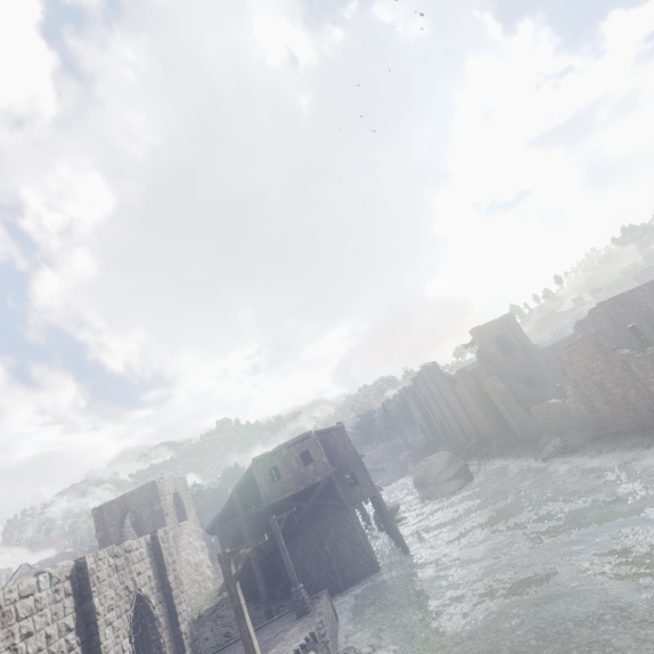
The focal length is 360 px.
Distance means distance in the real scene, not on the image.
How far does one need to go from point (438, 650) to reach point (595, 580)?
6542 millimetres

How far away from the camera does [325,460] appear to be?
985 inches

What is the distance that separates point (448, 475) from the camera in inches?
1609

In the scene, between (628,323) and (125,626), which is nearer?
(125,626)

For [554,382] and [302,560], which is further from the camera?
[554,382]

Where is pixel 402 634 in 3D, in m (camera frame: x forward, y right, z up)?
(16.18, 3.38, -13.61)

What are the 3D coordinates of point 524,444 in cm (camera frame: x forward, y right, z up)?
(3713, 2051, -1229)

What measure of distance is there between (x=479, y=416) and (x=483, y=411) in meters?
1.24

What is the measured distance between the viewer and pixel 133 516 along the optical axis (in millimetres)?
47492

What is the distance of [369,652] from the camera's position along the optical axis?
14.8 metres

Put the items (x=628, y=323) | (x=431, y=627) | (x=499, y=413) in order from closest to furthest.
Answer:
(x=431, y=627)
(x=628, y=323)
(x=499, y=413)

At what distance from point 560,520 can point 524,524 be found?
2.39 metres

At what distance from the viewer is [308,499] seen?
26086 mm

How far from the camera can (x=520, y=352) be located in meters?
45.5

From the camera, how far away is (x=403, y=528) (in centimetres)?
3407

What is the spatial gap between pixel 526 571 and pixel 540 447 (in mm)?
19600

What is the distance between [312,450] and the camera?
25400 millimetres

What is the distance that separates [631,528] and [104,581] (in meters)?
21.4

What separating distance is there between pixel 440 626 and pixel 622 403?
64.0ft

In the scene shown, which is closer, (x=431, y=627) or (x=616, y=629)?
(x=616, y=629)

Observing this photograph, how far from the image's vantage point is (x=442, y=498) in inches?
1494

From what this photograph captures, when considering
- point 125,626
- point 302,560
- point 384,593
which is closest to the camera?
point 125,626

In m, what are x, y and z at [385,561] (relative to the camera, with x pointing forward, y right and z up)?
(27.29, 4.44, -17.54)
